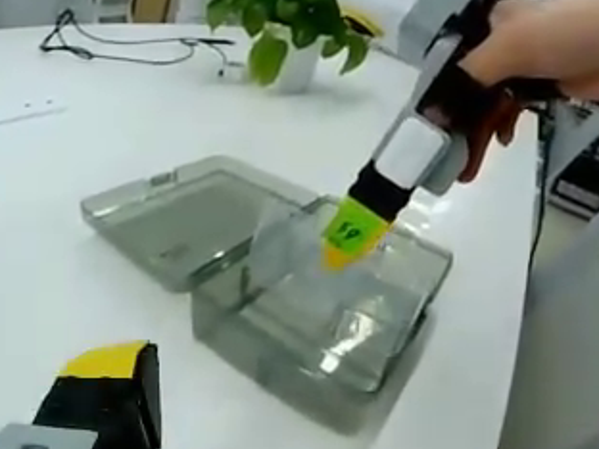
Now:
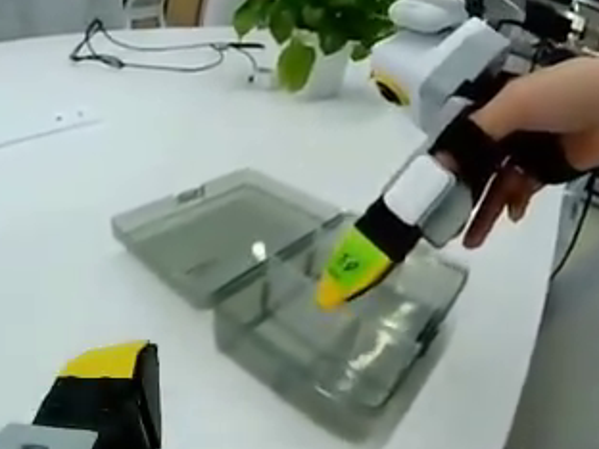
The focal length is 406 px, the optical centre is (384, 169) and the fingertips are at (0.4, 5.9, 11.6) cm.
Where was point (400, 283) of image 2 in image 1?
[381, 269]
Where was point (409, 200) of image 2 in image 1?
[403, 163]
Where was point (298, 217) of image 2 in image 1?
[275, 202]
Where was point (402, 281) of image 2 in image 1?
[383, 267]
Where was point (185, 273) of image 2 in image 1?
[160, 256]
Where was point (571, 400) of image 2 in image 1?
[560, 387]
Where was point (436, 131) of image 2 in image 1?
[422, 86]
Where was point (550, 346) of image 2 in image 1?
[533, 336]
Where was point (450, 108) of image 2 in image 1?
[436, 55]
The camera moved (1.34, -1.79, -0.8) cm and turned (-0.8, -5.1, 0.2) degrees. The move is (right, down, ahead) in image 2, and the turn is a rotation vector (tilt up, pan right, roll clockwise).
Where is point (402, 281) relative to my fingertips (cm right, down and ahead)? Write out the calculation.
Match in image 1: (383, 267)
Lens distortion: small
Corrected for the turn = (383, 267) rotated by (0.8, 5.1, -0.2) degrees = (420, 261)
Shift in y = 261 - 281 = -20 px
Pixels from centre = 261 - 169 = 92 px
Depth = (focal length * move down - pixels from centre * move ahead) / shift = (406 * (-1.79) - 92 * (-0.8)) / (-20) = (-726.74 - (-73.6)) / (-20) = -653.14 / (-20) = 32.7 cm
Right of the camera ≈ 1.5 cm
Down from the camera ≈ 9.2 cm
Offset = (right, down, depth) - fingertips = (1.5, 9.2, 32.7) - (0.4, 5.9, 11.6) = (1.1, 3.3, 21.1) cm
If I closed now, would that point be between the fingertips? no
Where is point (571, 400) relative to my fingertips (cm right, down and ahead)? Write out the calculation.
Match in image 1: (560, 387)
Lens distortion: too large to triangulate
Estimated depth ≈ 24.0 cm
Right of the camera ≈ 13.8 cm
Down from the camera ≈ 17.0 cm
Offset = (right, down, depth) - fingertips = (13.8, 17.0, 24.0) - (0.4, 5.9, 11.6) = (13.4, 11.1, 12.4) cm
If I closed now, would that point be between the fingertips? no
